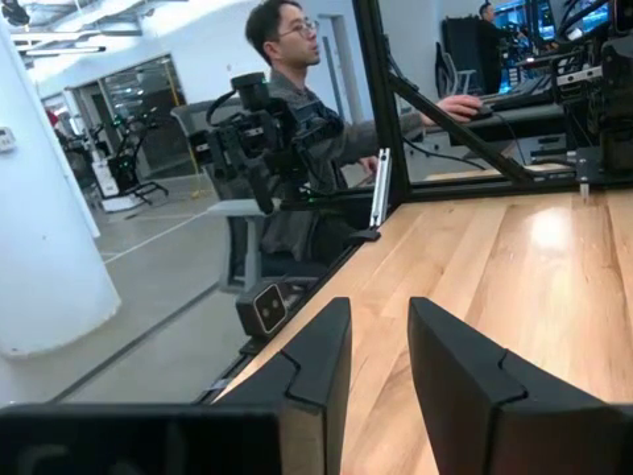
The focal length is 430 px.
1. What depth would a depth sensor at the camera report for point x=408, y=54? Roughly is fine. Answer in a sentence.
The camera sees point x=408, y=54 at a depth of 5.0 m.
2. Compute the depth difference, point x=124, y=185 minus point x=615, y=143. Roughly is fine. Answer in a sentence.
Measured from the camera, point x=124, y=185 sits behind point x=615, y=143 by 4.5 m.
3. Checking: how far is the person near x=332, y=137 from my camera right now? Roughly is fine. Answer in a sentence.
From the lens, the person near x=332, y=137 is about 0.9 m away.
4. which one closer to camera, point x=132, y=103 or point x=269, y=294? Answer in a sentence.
Point x=132, y=103 and point x=269, y=294 differ in depth, and the closer of them is point x=269, y=294.
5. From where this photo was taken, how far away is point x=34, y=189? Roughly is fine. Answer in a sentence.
Point x=34, y=189 lies at roughly 2.4 m from the camera.
